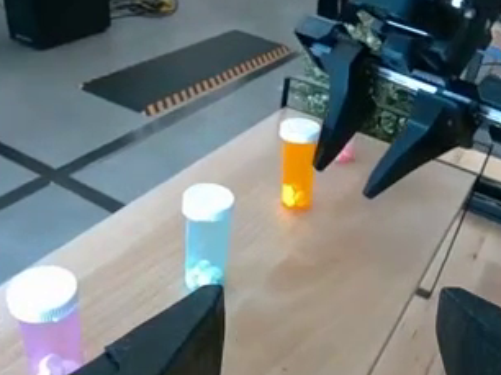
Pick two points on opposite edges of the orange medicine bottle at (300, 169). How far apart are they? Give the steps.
Physical size: about 6.4 cm
Edges: (300, 118), (300, 208)
Apparent size = 208 - 118 = 90 px
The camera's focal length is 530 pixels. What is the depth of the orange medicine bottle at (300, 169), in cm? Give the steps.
Depth = focal length * physical size / apparent size = 530 * 6.4 / 90 = 37.7 cm
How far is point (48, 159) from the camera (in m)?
2.152
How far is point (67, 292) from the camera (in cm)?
21.3
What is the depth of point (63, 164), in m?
2.130
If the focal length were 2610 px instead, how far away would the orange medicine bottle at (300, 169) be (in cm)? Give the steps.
Depth = focal length * physical size / apparent size = 2610 * 6.4 / 90 = 185.6 cm
